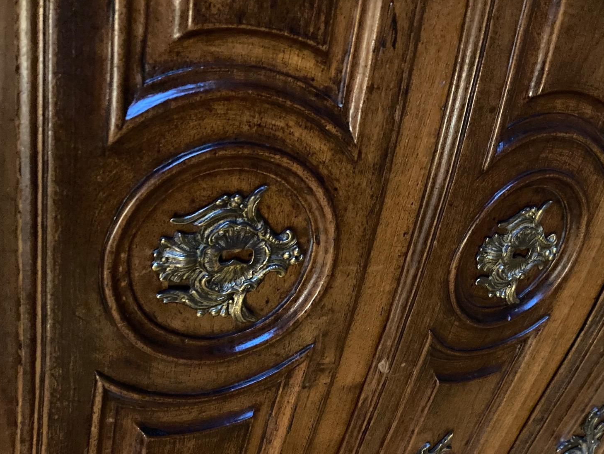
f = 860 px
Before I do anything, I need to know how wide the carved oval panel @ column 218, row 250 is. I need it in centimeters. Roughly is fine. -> Approx. 16cm.
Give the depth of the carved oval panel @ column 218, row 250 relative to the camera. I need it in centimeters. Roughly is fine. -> Approx. 56cm.
